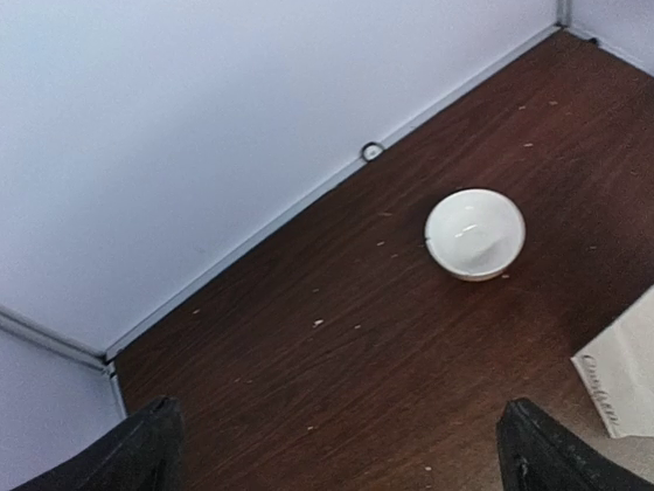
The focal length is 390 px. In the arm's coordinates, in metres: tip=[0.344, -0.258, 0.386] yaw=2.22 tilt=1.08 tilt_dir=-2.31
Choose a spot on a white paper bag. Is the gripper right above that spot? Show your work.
White paper bag: pixel (639, 368)
Spot straight below the gripper: (443, 455)
Error right in the picture ≈ 0.176 m
Error up in the picture ≈ 0.033 m
Picture right, in the arm's axes = (cos(yaw), sin(yaw)) = (cos(2.22), sin(2.22)) = (-0.605, 0.797)
Picture up, in the arm's axes = (-sin(yaw), cos(yaw)) = (-0.797, -0.605)
Move = error right * picture right + error up * picture up = 0.176 * (-0.605, 0.797) + 0.033 * (-0.797, -0.605) = (-0.133, 0.120) m
Goal = tip + move = (0.344, -0.258) + (-0.133, 0.120) = (0.211, -0.138) m
Distance to move = sqrt((-0.133)^2 + 0.120^2) = 0.179 m
Lined up (within 0.02 m)? 0.179 >= 0.02, so no
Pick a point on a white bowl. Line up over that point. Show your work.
White bowl: pixel (475, 227)
Spot straight below the gripper: (443, 455)
Error right in the picture ≈ 0.073 m
Error up in the picture ≈ 0.273 m
Picture right, in the arm's axes = (cos(yaw), sin(yaw)) = (cos(2.22), sin(2.22)) = (-0.605, 0.797)
Picture up, in the arm's axes = (-sin(yaw), cos(yaw)) = (-0.797, -0.605)
Move = error right * picture right + error up * picture up = 0.073 * (-0.605, 0.797) + 0.273 * (-0.797, -0.605) = (-0.262, -0.107) m
Goal = tip + move = (0.344, -0.258) + (-0.262, -0.107) = (0.082, -0.365) m
Distance to move = sqrt((-0.262)^2 + (-0.107)^2) = 0.283 m
Lined up before moving (within 0.02 m)? 0.283 >= 0.02, so no
